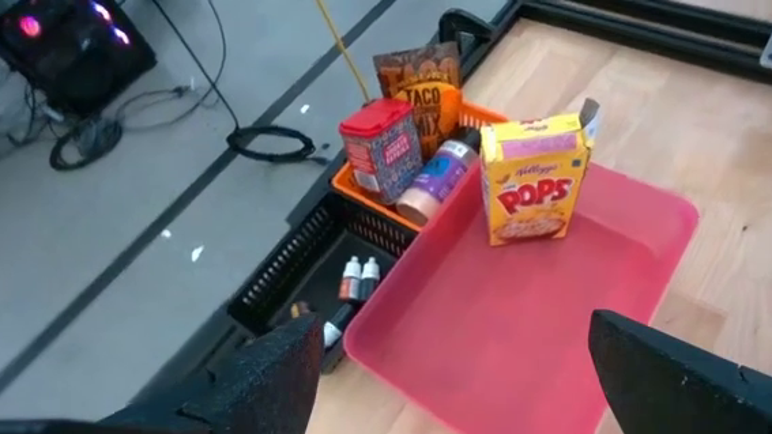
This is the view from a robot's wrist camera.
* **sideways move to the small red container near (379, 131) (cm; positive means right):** -4.0
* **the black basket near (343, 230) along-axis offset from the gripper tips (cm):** 34.0
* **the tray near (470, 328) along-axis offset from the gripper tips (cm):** 25.1
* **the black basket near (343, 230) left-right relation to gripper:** left
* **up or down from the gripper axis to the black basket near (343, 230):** down
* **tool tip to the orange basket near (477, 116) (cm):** 37.1
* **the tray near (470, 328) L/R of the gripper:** right
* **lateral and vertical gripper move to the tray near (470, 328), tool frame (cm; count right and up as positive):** [4.1, -14.6]
